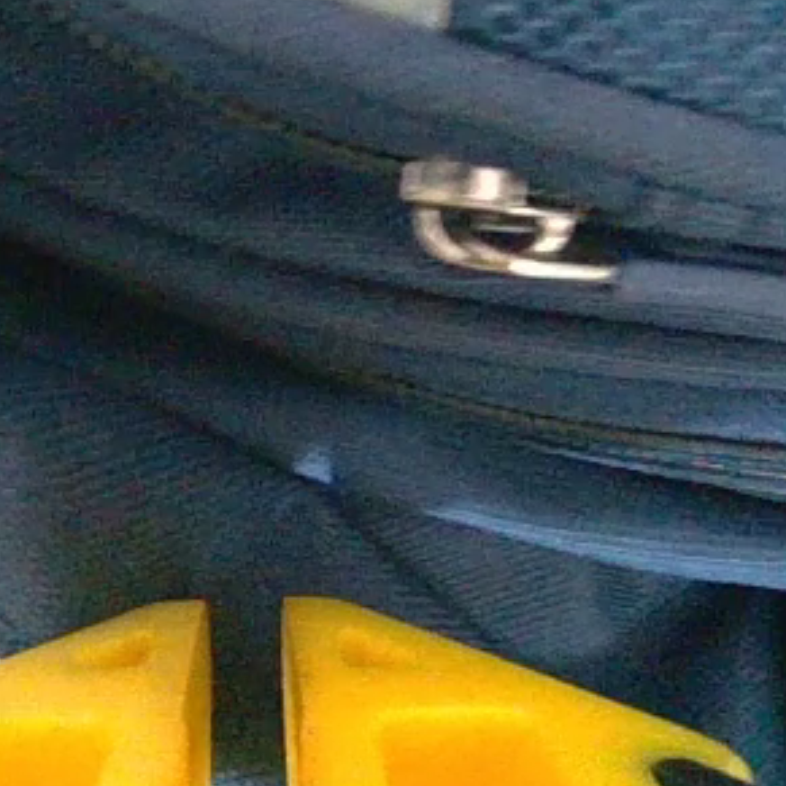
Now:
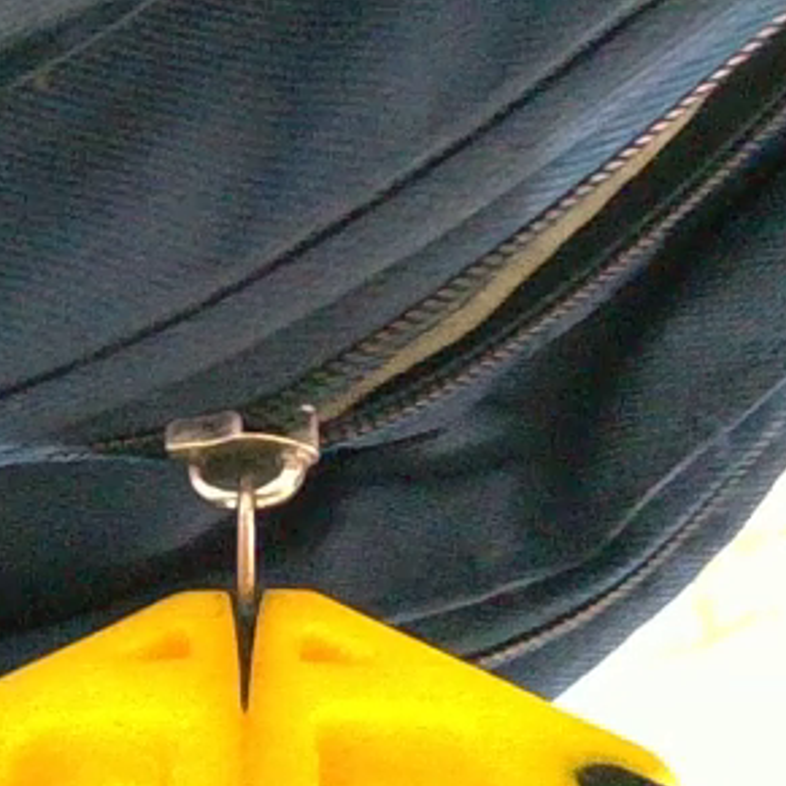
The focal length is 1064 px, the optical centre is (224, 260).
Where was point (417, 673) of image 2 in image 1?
on the gripper
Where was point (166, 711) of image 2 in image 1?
on the gripper
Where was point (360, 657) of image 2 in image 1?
on the gripper
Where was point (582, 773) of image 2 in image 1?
on the gripper
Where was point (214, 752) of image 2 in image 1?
on the gripper
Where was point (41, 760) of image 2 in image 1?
on the gripper
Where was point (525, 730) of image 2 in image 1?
on the gripper
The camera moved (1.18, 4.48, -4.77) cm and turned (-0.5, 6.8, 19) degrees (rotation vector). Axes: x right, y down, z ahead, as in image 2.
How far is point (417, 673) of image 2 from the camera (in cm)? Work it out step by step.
Match in image 1: it moves with the camera, so can't triangulate
Depth by eye: about 7.4 cm
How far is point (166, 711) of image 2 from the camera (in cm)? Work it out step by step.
Match in image 1: it moves with the camera, so can't triangulate
Depth by eye: about 7.1 cm
